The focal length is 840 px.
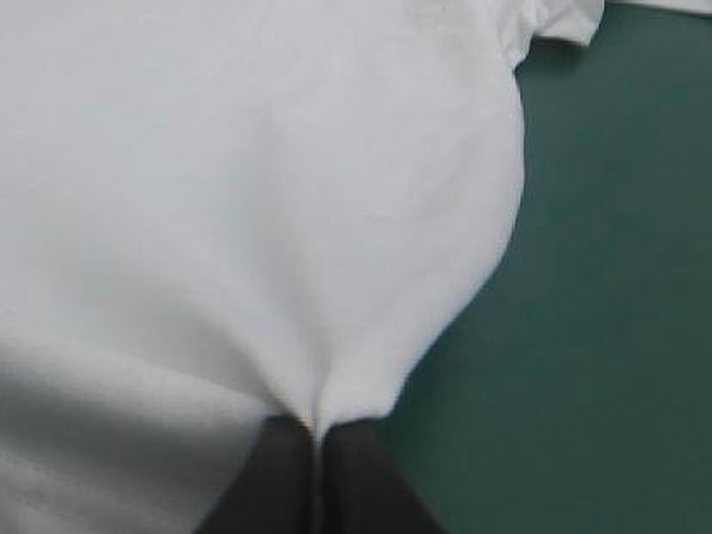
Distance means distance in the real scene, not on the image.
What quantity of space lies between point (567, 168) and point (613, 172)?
21 millimetres

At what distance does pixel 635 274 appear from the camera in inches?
14.45

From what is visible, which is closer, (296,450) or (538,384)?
(296,450)

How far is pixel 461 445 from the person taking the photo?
1.050 ft

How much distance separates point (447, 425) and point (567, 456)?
45 mm

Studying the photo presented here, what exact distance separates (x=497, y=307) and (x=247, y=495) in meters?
0.268

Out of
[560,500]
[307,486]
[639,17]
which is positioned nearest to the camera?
[307,486]

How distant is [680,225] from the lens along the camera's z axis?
1.255 feet

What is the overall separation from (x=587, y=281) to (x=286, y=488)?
0.944ft

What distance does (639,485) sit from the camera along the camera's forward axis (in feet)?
1.047

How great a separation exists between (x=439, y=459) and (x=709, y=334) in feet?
0.414

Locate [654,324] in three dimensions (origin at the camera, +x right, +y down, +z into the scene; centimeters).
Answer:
(12.1, 2.3, 35.5)

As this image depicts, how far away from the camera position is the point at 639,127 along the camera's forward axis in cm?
41.1

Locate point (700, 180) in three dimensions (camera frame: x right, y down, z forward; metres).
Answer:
(0.156, -0.039, 0.397)

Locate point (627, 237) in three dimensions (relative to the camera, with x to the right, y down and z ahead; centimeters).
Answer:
(11.7, -1.3, 37.7)

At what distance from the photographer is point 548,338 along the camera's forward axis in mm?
347

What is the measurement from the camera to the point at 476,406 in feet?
1.079

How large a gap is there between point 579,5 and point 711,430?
0.215 metres

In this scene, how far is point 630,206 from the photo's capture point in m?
0.386

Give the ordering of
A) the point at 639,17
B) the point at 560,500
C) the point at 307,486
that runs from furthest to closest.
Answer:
the point at 639,17 → the point at 560,500 → the point at 307,486

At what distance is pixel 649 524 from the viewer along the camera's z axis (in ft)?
1.023

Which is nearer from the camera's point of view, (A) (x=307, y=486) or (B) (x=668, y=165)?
(A) (x=307, y=486)
